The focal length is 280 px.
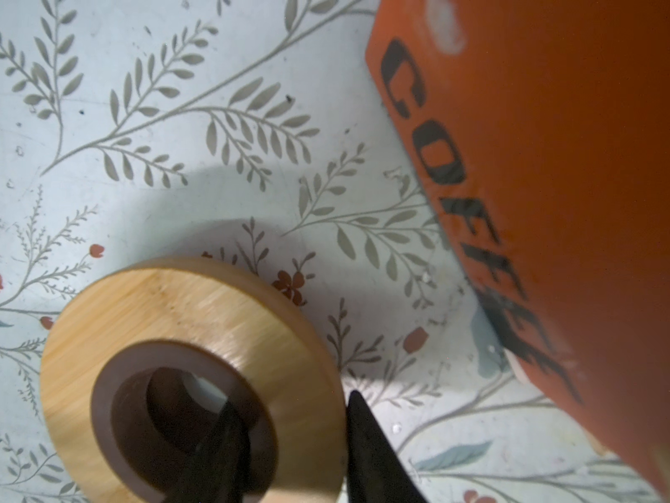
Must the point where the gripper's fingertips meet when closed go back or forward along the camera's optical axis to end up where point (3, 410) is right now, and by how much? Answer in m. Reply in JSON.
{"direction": "forward", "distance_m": 0.028}

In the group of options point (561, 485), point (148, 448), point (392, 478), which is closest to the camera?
point (392, 478)

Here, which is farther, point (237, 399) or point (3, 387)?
point (3, 387)

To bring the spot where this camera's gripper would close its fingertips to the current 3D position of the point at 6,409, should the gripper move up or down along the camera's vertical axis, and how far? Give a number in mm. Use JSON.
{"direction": "down", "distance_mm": 27}

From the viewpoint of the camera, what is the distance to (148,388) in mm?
91

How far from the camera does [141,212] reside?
98 mm

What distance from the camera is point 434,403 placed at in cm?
10.9

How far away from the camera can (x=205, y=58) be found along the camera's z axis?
8.7 cm

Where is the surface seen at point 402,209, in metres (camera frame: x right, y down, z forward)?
(0.021, -0.013, 0.095)

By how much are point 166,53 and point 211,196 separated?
0.152 feet

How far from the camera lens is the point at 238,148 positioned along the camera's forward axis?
93mm

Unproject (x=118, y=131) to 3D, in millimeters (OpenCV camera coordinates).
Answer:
(-79, -41, 92)

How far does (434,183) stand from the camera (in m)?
0.082

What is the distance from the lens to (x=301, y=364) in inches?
2.87

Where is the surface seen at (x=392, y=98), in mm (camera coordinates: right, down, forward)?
(15, -39, 78)

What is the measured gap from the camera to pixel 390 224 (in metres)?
0.096

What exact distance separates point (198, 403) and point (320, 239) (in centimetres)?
7.9

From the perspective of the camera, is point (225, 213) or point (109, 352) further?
point (225, 213)

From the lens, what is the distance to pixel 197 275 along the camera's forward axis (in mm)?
69

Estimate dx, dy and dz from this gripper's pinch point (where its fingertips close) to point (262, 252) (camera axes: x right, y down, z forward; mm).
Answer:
(-13, -48, 6)

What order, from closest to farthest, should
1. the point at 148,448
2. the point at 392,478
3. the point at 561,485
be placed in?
the point at 392,478
the point at 148,448
the point at 561,485

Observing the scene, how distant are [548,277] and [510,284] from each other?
1.6cm

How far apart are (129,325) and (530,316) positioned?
0.336 feet

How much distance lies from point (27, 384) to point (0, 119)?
113 millimetres

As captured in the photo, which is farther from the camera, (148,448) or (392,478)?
(148,448)

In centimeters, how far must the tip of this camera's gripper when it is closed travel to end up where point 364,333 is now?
3.3

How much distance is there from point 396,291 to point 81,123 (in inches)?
5.07
